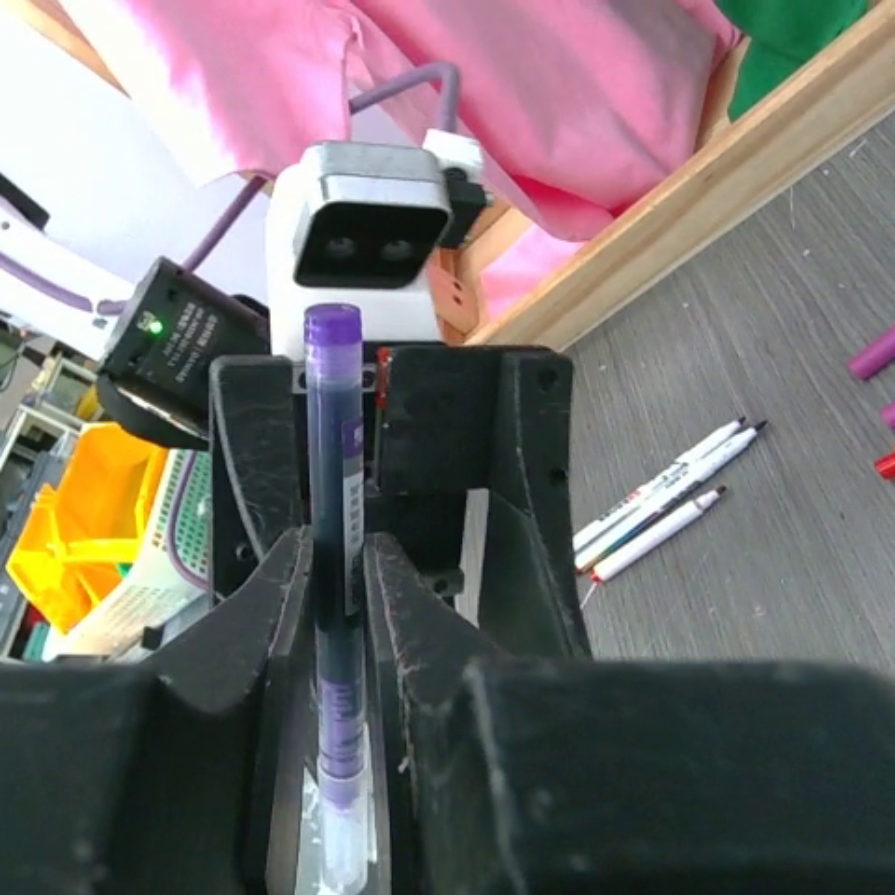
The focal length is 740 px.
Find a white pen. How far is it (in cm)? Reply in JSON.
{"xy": [655, 536], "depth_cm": 39.5}
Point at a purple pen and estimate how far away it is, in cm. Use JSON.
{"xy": [332, 325], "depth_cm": 11.8}
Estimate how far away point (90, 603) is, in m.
0.990
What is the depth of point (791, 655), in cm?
31.7
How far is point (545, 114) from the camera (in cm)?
45.8
